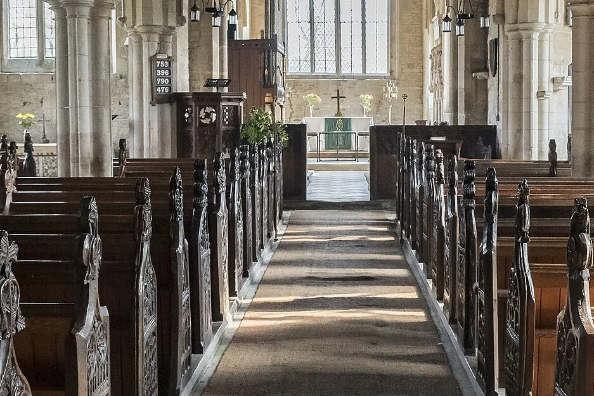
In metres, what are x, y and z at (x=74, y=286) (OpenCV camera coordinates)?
(-0.74, 0.29, 2.93)

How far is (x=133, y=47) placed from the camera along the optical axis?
12.9 meters

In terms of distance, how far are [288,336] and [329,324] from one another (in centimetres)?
37

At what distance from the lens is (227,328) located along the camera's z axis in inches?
209

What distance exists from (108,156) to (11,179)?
149 inches

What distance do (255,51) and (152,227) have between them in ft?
45.5

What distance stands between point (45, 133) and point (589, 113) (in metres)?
10.8

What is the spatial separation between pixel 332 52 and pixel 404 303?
1910 cm

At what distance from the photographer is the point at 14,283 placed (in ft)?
6.19

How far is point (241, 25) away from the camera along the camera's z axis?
2107 cm

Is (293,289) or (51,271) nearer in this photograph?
(51,271)

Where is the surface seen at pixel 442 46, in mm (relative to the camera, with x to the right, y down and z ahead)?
(3017, -3134, 17522)

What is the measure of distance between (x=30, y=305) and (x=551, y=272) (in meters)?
1.80

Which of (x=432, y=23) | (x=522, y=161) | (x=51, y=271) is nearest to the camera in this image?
(x=51, y=271)

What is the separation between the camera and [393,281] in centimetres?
684

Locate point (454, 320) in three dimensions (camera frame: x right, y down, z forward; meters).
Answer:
(0.94, 0.73, 5.21)

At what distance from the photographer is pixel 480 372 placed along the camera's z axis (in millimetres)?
4122

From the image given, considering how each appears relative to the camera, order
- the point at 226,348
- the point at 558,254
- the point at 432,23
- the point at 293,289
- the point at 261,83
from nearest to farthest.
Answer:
1. the point at 558,254
2. the point at 226,348
3. the point at 293,289
4. the point at 261,83
5. the point at 432,23

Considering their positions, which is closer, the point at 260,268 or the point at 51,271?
the point at 51,271

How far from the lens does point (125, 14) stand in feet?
42.2

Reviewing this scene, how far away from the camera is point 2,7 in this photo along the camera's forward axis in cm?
1620

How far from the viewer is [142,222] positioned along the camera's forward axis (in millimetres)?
3317

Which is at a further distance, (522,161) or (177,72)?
(177,72)
